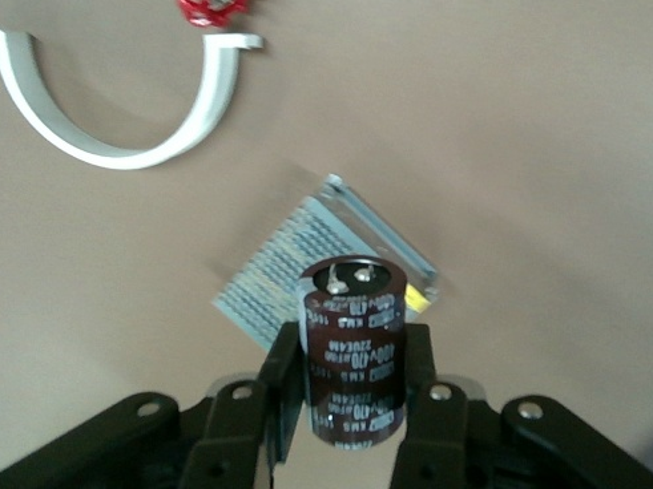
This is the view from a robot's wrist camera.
Input: Is the horizontal gap from the white curved strip to the right edge bigger than half the image width? Return JSON.
Output: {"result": "yes"}
Input: In the horizontal range covered by the white curved strip and the dark cylindrical capacitor, is the dark cylindrical capacitor at the left or right end? Return JSON.
Output: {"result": "right"}
Input: Suppose the dark cylindrical capacitor and the white curved strip were shifted, keeping their distances from the camera, so it looked straight through both. Which would be in front, the white curved strip or the dark cylindrical capacitor? Return JSON.
Output: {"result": "the dark cylindrical capacitor"}
Input: Relative to the white curved strip, does the dark cylindrical capacitor belong to the background or the foreground of the shot? Return JSON.
Output: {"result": "the foreground"}
